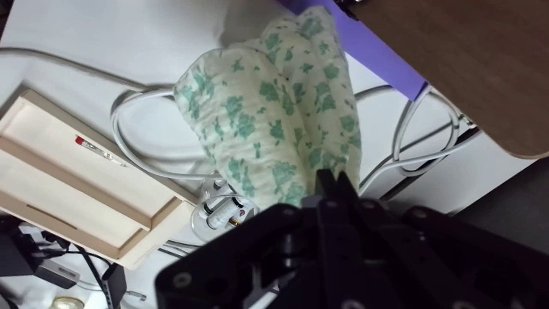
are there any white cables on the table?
Yes, there are white cables running across the table.
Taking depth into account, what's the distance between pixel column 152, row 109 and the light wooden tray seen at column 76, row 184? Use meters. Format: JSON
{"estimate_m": 0.175}
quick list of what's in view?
Patterned cloth, cables, wooden tray, black gripper, purple object, brown surface
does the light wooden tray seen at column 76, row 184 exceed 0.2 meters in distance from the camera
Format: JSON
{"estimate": true}
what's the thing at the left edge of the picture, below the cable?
It's a light wooden tray with divided compartments.
